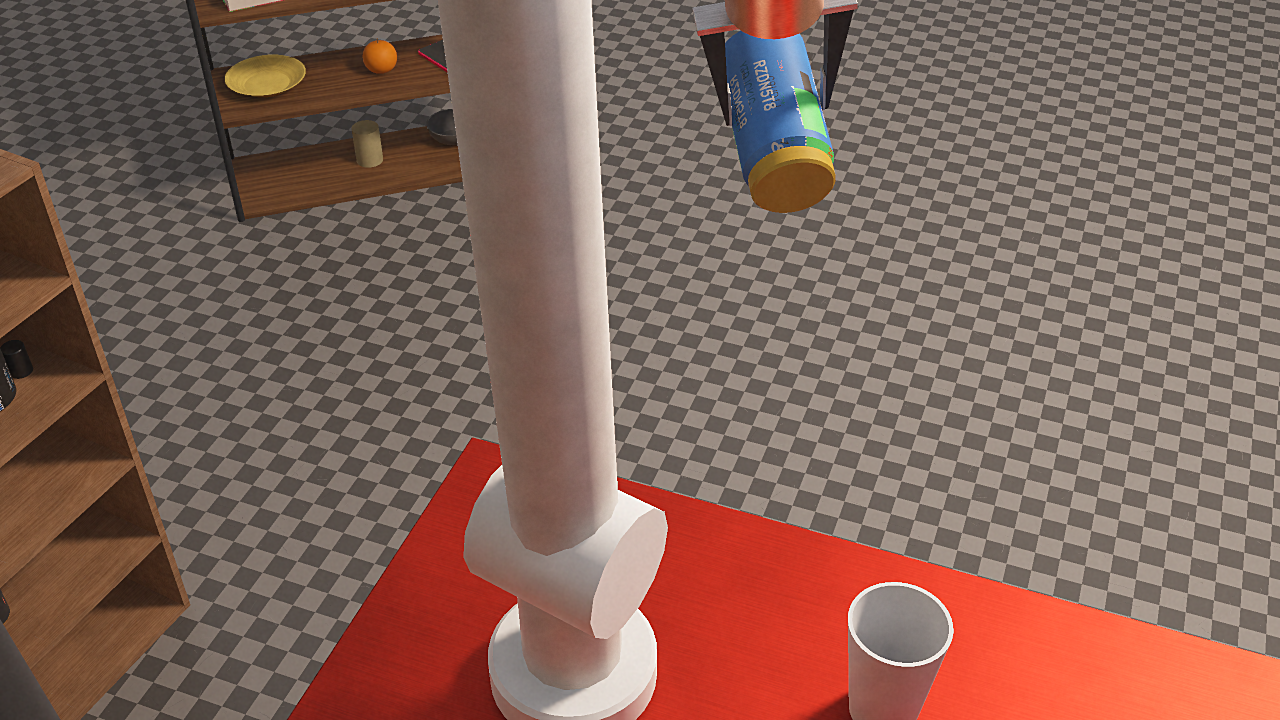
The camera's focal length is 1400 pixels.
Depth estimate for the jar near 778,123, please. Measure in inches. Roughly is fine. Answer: 39
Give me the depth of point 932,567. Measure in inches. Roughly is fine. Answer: 46
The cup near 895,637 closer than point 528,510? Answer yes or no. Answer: No
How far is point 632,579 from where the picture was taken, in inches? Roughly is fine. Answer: 38
